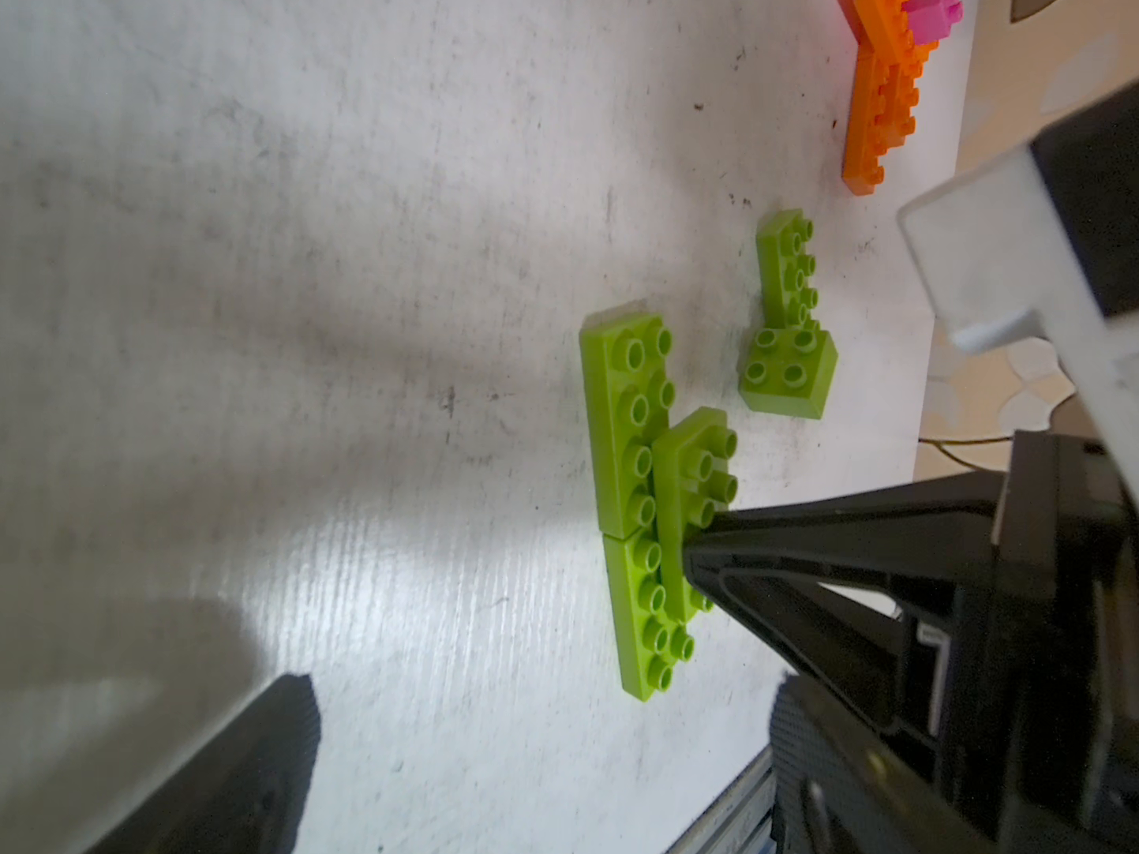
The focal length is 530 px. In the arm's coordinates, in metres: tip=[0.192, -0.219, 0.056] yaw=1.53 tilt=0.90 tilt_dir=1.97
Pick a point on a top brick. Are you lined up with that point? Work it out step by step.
Top brick: at (692, 466)
Going straight down, the gripper lands at: (406, 619)
Error right in the picture ≈ 0.087 m
Error up in the picture ≈ 0.024 m
Picture right, in the arm's axes = (cos(yaw), sin(yaw)) = (cos(1.53), sin(1.53)) = (0.041, 0.999)
Picture up, in the arm's axes = (-sin(yaw), cos(yaw)) = (-0.999, 0.041)
Move = error right × picture right + error up × picture up = 0.087 × (0.041, 0.999) + 0.024 × (-0.999, 0.041) = (-0.020, 0.088) m
Target = tip + move = (0.192, -0.219) + (-0.020, 0.088) = (0.172, -0.131) m
Length of the move = √((-0.020)² + 0.088²) = 0.090 m
Lined up (within 0.02 m)? 0.090 ≥ 0.02, so no
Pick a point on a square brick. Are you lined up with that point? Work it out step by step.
Square brick: at (787, 371)
Going straight down, the gripper lands at: (406, 619)
Error right in the picture ≈ 0.169 m
Error up in the picture ≈ 0.047 m
Picture right, in the arm's axes = (cos(yaw), sin(yaw)) = (cos(1.53), sin(1.53)) = (0.041, 0.999)
Picture up, in the arm's axes = (-sin(yaw), cos(yaw)) = (-0.999, 0.041)
Move = error right × picture right + error up × picture up = 0.169 × (0.041, 0.999) + 0.047 × (-0.999, 0.041) = (-0.040, 0.171) m
Target = tip + move = (0.192, -0.219) + (-0.040, 0.171) = (0.152, -0.048) m
Length of the move = √((-0.040)² + 0.171²) = 0.176 m
Lined up (within 0.02 m)? 0.176 ≥ 0.02, so no
